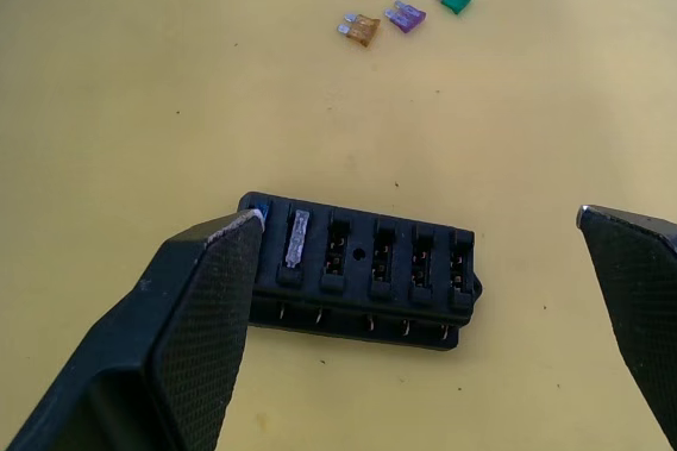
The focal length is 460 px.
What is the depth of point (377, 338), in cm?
17.5
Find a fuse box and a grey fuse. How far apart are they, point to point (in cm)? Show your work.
Fuse box: at (363, 267), depth ≈ 17.0 cm
Grey fuse: at (298, 237), depth ≈ 16.5 cm
Offset in the image plane ≈ 2.6 cm
Depth offset = 17.0 - 16.5 = 0.5 cm
Straight-line distance = √(offset in the image plane² + depth offset²) = √(2.6² + 0.5²) = 2.6 cm
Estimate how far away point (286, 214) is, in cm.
17.3
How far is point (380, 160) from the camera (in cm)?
22.0
